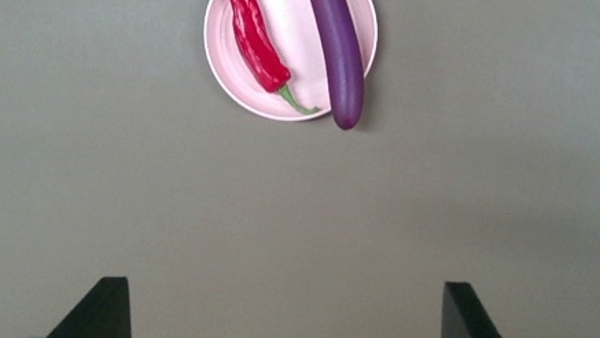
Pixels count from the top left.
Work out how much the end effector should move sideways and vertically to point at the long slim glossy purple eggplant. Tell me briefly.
Shift it 0.032 m right and 0.090 m up.
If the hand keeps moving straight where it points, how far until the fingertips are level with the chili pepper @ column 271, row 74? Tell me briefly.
That'd be 0.437 m.
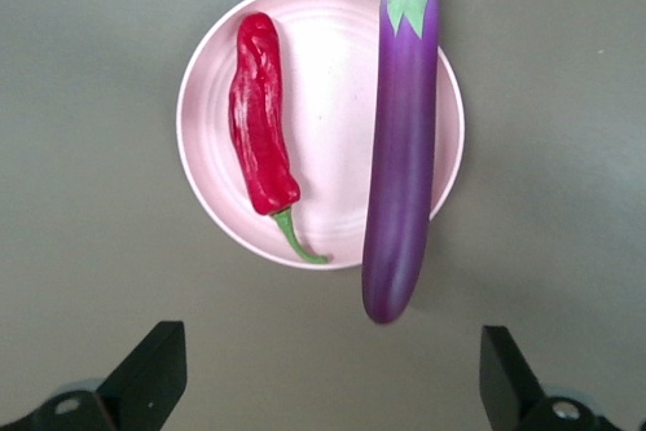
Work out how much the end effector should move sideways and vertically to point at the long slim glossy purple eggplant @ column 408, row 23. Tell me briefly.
Shift it 0.034 m right and 0.130 m up.
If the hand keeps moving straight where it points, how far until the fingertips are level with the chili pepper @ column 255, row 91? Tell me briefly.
That'd be 0.173 m.
